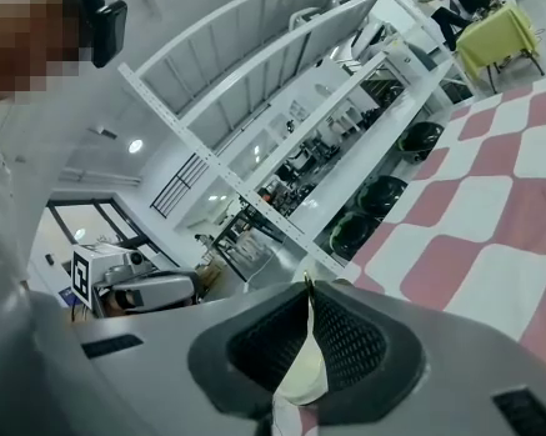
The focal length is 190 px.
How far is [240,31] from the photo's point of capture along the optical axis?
971 millimetres

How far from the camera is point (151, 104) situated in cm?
76.1

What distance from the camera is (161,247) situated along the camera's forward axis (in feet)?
19.697

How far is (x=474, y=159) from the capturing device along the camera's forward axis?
16.4cm

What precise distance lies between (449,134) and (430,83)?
131.5cm

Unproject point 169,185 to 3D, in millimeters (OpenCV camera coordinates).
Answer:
(-3925, -1119, 6852)

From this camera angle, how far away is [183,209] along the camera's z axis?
7.011 meters

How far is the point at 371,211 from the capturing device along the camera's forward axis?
1131 mm

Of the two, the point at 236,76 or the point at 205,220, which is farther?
the point at 205,220

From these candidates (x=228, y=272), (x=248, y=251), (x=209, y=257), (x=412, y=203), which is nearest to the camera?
(x=412, y=203)

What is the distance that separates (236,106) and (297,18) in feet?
2.509

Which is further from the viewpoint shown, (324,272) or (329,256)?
(324,272)

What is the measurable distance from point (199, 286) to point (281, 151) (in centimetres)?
73.4

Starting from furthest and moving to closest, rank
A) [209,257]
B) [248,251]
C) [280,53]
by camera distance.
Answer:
[209,257], [248,251], [280,53]

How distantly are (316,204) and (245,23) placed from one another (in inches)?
52.79

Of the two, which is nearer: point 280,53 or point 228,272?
point 280,53

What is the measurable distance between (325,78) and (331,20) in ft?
11.092

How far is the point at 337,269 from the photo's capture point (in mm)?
913

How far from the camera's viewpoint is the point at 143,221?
5.947m

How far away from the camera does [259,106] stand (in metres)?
1.351

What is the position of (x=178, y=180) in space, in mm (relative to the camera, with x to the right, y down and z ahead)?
(-3595, -1315, 6879)

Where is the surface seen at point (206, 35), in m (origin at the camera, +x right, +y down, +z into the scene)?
(-0.454, -1.049, 0.823)

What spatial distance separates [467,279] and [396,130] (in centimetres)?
106.6
